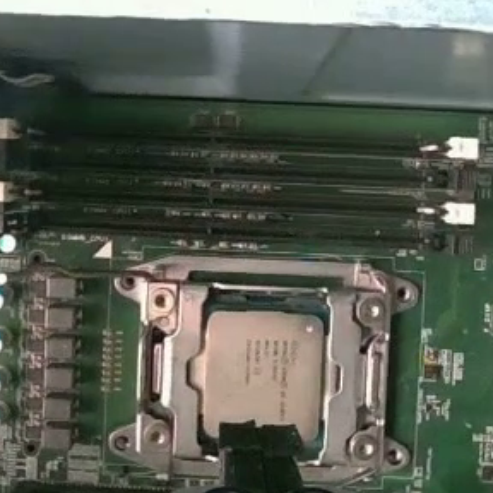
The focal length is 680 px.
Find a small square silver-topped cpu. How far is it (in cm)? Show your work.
Pixel: (259, 365)
Edge pixels: (194, 372), (321, 377)
Size in pixels = √((321 − 194)² + (377 − 372)²) = 127 px
Physical size ≈ 4.2 cm
Depth = focal length × physical size ÷ size in pixels = 680 × 4.2 ÷ 127 = 22.5 cm
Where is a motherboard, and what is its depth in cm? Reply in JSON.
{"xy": [88, 279], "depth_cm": 23.6}
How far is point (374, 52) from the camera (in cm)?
15.6
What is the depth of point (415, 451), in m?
0.233
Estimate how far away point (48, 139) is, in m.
0.234
